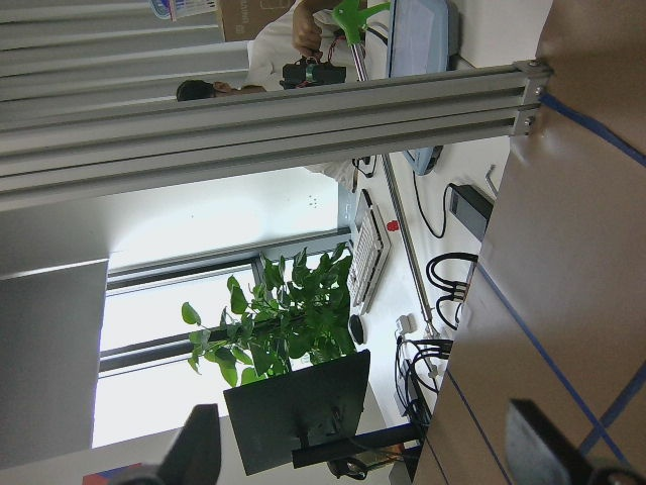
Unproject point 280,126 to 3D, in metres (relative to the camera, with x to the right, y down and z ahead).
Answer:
(-0.037, -0.095, 0.387)

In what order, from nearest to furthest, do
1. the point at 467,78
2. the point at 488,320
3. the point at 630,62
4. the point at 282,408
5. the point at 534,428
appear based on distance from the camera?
1. the point at 534,428
2. the point at 630,62
3. the point at 467,78
4. the point at 488,320
5. the point at 282,408

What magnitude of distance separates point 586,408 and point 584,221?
19.1cm

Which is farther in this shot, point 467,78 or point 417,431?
point 417,431

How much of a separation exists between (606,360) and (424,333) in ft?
1.896

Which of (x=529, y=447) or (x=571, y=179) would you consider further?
(x=571, y=179)

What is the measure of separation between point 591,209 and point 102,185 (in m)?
0.416

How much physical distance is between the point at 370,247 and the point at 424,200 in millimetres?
308

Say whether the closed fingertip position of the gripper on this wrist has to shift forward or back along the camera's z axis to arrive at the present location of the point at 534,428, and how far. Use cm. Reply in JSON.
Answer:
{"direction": "back", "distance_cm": 3.5}

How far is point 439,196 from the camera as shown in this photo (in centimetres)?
85.5

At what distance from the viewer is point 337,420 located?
1.143 m

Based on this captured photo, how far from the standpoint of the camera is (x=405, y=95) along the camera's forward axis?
40.1 centimetres

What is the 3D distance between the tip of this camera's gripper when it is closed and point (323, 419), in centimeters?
103.1

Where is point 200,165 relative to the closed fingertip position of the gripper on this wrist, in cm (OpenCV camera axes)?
(-11.6, -12.2, 23.1)

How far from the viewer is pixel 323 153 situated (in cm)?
41.3

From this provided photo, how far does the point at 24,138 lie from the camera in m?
0.341

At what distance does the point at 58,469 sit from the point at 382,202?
7.764ft

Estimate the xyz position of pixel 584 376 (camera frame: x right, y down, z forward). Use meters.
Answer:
(0.255, 0.132, 0.460)

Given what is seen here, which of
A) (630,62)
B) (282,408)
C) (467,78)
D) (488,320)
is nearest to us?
(630,62)

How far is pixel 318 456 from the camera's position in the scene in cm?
110.3

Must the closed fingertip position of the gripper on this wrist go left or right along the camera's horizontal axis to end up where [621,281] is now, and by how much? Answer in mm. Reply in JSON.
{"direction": "right", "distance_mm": 239}

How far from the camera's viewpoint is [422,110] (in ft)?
1.352

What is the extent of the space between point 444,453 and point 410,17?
0.766m

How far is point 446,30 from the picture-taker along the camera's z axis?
681 mm

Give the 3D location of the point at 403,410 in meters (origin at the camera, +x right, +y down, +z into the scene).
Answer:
(0.204, 0.440, 1.229)

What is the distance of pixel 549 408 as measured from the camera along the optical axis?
0.524m

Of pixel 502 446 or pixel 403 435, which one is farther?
pixel 403 435
